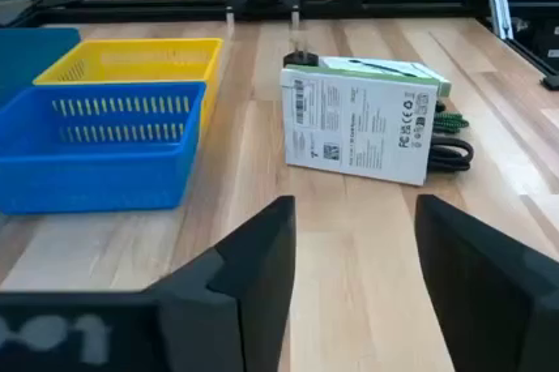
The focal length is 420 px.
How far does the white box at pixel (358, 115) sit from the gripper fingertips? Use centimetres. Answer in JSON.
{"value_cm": 21.9}

